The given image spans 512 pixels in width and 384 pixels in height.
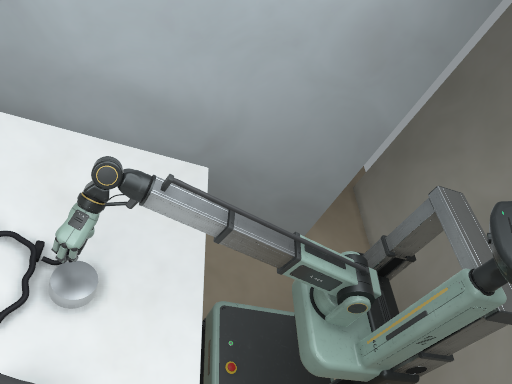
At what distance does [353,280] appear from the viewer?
3.889 ft

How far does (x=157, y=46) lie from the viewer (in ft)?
5.101

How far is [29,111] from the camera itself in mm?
1739

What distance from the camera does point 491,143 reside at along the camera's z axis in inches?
83.13

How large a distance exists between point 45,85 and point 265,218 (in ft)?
4.249

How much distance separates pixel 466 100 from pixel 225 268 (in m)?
1.685

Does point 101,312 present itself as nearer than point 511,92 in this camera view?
Yes

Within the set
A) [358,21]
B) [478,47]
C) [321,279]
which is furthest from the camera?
[478,47]

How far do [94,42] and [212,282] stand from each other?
4.146 feet

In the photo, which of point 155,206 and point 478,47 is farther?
point 478,47

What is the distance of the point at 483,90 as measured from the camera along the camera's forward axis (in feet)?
7.364

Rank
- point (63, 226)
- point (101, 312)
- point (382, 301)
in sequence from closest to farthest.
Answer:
point (63, 226) < point (101, 312) < point (382, 301)

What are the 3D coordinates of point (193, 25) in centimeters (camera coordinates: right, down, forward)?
(-23.2, -61.8, 150.2)

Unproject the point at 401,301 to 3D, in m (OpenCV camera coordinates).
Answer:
(0.877, 0.660, 2.438)

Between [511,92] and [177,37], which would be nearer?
[177,37]

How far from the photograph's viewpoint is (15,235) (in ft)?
3.575

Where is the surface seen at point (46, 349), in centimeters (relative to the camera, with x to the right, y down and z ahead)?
(-50.3, 37.8, 97.1)

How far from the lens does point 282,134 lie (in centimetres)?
190.3

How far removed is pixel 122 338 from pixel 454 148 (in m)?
2.070

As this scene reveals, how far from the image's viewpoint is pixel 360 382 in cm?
131.5

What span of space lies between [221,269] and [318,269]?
115.5 centimetres

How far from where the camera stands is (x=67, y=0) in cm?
141.5

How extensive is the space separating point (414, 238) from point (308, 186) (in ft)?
2.874
